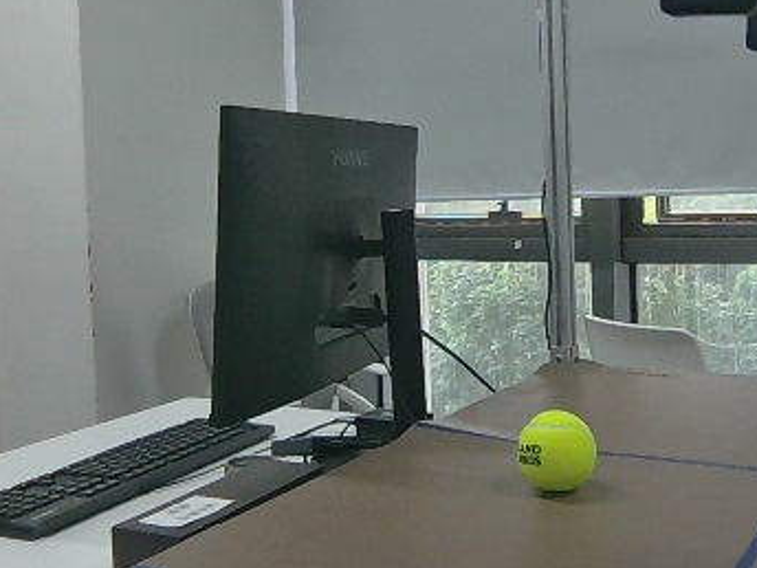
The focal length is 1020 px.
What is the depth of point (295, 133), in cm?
111.0
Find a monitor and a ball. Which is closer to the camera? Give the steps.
Monitor: at (317, 190), depth ≈ 116.2 cm
Ball: at (557, 450), depth ≈ 86.2 cm
Comparison: 86.2 < 116.2
Closer to the camera: ball
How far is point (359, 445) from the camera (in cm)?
121.1
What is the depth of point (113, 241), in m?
2.338
